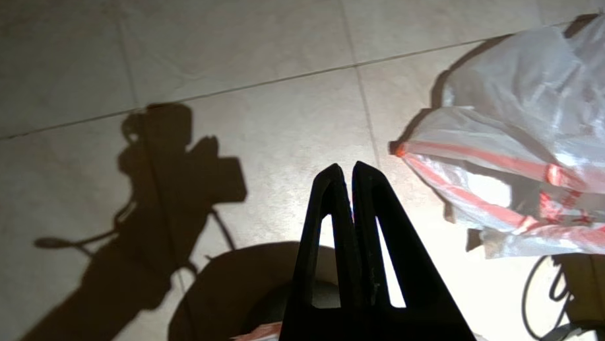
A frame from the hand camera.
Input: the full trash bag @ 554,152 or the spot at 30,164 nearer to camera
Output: full trash bag @ 554,152
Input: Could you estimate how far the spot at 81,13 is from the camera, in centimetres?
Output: 58.0
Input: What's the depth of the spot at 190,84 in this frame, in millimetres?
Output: 583
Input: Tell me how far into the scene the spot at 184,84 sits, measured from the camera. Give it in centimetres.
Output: 58.3
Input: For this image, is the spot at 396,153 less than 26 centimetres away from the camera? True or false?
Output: False.
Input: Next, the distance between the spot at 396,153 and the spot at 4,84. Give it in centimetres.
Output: 52.6
